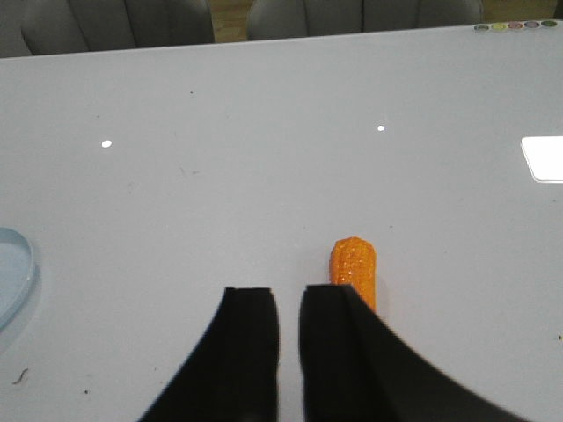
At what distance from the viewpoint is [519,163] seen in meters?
0.545

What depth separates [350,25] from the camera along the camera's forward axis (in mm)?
979

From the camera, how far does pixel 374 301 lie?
1.304 ft

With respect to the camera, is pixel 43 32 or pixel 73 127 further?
pixel 43 32

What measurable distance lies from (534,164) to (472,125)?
0.101 metres

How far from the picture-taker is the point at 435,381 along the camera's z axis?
0.076 metres

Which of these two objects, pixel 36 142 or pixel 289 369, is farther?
pixel 36 142

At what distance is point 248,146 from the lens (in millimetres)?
635

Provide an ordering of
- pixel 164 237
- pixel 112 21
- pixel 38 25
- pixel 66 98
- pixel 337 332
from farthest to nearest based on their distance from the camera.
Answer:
pixel 112 21 > pixel 38 25 > pixel 66 98 > pixel 164 237 > pixel 337 332

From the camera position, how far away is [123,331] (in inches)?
17.50

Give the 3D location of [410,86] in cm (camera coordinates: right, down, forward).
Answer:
(21.0, -18.2, 69.3)

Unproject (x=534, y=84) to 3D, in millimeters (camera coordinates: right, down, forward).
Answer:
(384, -174, 656)

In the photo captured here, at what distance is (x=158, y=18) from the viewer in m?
1.126

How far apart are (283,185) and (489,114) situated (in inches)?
12.38

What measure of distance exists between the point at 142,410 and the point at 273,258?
0.634ft

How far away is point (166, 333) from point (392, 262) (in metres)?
0.245

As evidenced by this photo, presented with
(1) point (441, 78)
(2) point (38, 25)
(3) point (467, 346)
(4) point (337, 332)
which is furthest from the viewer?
(2) point (38, 25)

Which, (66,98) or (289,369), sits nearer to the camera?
(289,369)

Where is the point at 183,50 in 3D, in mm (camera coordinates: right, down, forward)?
(-192, -304, 879)

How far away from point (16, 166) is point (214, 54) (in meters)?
0.404

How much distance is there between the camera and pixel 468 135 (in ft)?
1.945

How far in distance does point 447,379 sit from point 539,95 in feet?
2.252

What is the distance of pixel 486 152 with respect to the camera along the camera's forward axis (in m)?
0.565
